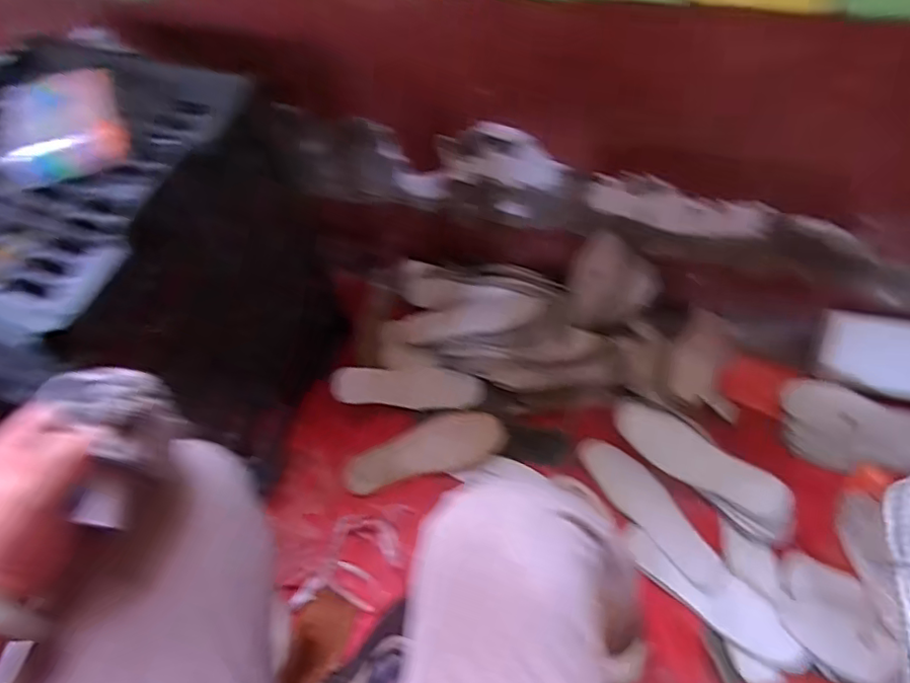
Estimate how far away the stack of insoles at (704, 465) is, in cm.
79.8
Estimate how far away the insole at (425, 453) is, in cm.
85.7
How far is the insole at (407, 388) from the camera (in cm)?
86.6
